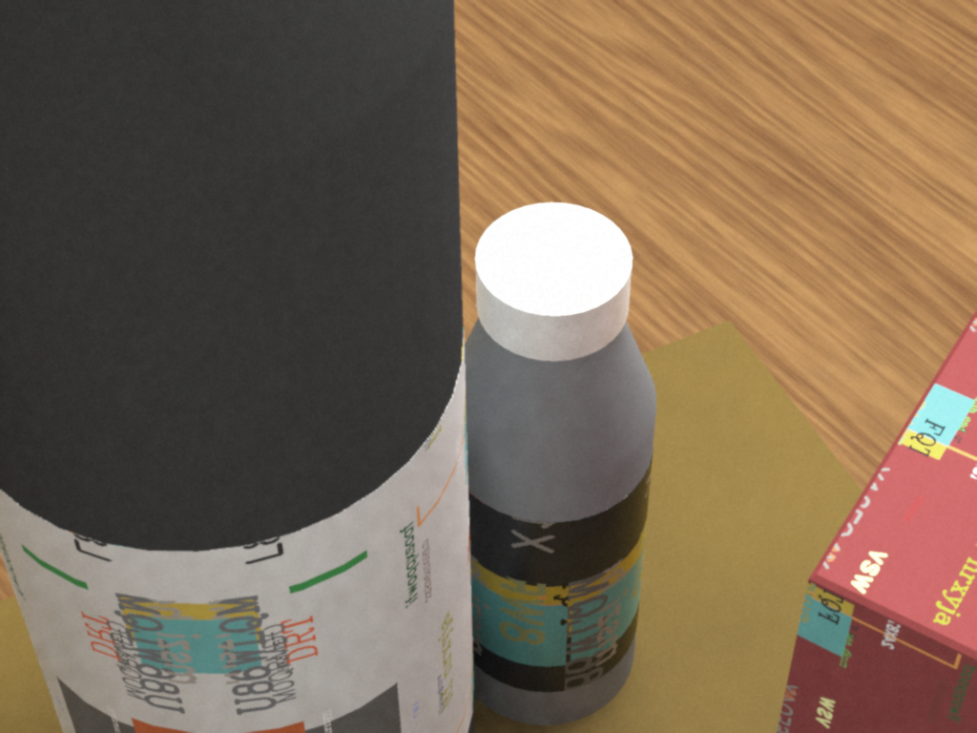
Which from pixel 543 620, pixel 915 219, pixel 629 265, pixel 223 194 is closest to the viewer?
pixel 223 194

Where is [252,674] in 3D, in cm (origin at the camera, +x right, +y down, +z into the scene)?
(-4.1, 5.3, 32.9)

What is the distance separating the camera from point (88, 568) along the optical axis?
31.0cm

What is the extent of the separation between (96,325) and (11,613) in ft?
0.78

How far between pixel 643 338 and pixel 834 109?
0.29 metres

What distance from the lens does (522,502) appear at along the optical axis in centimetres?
39.0

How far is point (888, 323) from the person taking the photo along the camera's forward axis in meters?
1.35

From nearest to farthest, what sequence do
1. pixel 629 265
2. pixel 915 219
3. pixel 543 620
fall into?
pixel 629 265
pixel 543 620
pixel 915 219

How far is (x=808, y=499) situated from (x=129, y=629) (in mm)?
230

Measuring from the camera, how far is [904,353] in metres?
1.33

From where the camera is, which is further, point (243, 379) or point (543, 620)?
point (543, 620)

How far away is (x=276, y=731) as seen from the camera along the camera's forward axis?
1.129 ft

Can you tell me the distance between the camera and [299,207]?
0.830ft

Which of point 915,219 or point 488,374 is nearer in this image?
point 488,374

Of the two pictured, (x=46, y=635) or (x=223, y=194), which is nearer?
(x=223, y=194)

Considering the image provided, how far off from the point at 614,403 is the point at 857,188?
3.605ft

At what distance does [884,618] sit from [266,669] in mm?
113

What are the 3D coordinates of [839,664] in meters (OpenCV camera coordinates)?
(0.052, 0.044, 0.282)

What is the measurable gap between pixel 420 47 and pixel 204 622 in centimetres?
11.0

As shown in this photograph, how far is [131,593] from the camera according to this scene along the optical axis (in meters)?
0.31

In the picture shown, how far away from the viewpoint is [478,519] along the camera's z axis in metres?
0.40

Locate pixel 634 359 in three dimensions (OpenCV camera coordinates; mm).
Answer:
(29, -1, 384)

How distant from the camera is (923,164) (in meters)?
1.46
